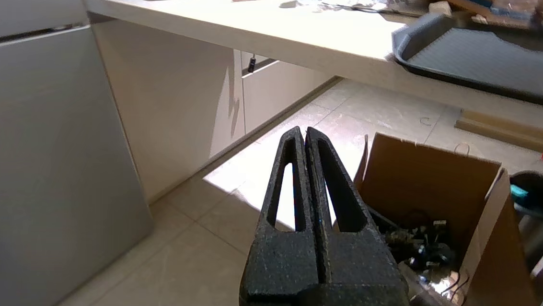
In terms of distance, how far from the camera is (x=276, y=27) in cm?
55.9

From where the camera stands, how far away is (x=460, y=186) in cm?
102.6

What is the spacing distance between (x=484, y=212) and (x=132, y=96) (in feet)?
3.957

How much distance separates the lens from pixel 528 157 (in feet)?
5.360

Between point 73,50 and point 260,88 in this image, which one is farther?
point 260,88

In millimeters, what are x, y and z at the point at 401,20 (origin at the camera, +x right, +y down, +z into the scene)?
(258, -261, 606)

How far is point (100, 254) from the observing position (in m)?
1.064

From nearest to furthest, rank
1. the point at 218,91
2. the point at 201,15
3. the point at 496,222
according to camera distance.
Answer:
the point at 201,15 < the point at 496,222 < the point at 218,91

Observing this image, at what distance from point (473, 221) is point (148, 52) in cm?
122.5

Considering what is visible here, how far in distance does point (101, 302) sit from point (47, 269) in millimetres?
206

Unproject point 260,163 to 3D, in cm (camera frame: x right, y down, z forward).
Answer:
(-5.2, 5.1, 157.7)

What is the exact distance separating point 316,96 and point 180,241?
4.510 feet

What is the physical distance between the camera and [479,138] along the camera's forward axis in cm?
177.3

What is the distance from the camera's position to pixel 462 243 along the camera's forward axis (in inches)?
42.58

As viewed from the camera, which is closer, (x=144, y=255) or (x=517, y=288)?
(x=517, y=288)

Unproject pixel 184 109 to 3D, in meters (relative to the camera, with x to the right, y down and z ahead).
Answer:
(-0.340, -0.170, 1.233)

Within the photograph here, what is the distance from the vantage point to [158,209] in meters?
1.325

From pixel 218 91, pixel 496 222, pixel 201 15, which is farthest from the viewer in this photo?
pixel 218 91

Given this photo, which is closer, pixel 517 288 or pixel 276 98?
pixel 517 288

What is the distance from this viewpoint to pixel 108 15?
756 mm

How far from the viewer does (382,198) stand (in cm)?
117.1

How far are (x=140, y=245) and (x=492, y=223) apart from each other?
1194 mm

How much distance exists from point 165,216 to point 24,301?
1.635 ft
